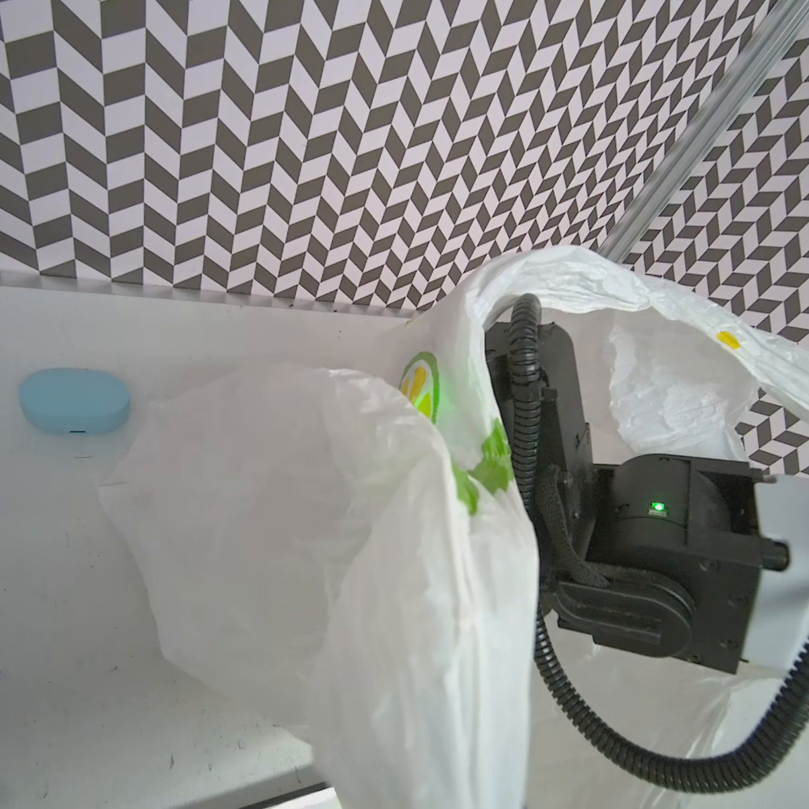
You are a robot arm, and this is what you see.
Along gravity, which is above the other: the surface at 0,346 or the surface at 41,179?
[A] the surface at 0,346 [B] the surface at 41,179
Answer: B
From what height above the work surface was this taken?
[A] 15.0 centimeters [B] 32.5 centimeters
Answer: B
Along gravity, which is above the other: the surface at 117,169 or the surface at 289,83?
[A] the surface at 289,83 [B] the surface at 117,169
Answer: A
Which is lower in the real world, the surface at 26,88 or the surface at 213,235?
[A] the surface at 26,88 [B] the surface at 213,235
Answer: B
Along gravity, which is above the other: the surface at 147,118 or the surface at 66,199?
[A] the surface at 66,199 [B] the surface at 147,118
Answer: B
